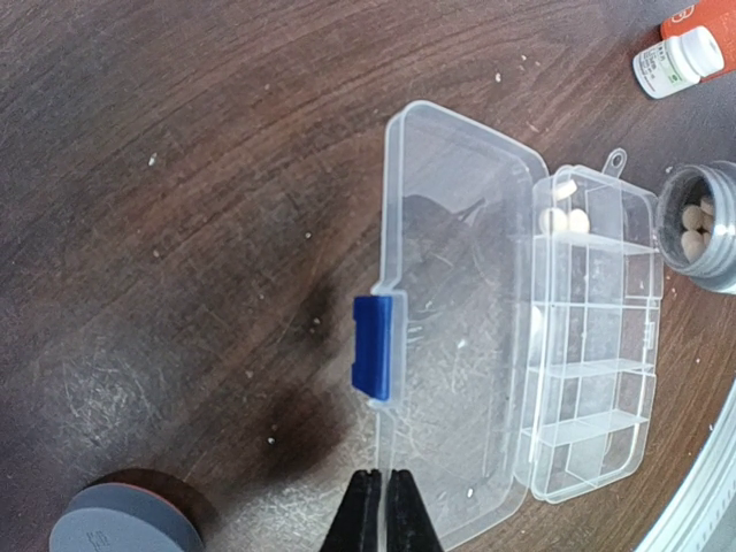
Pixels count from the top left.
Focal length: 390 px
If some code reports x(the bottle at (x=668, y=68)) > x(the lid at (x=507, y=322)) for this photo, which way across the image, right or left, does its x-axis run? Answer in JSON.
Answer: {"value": "right"}
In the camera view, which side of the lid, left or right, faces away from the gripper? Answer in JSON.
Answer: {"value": "right"}
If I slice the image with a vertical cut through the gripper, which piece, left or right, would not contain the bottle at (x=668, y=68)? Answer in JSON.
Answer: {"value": "left"}
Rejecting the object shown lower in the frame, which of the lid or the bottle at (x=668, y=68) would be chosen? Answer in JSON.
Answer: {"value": "the bottle"}
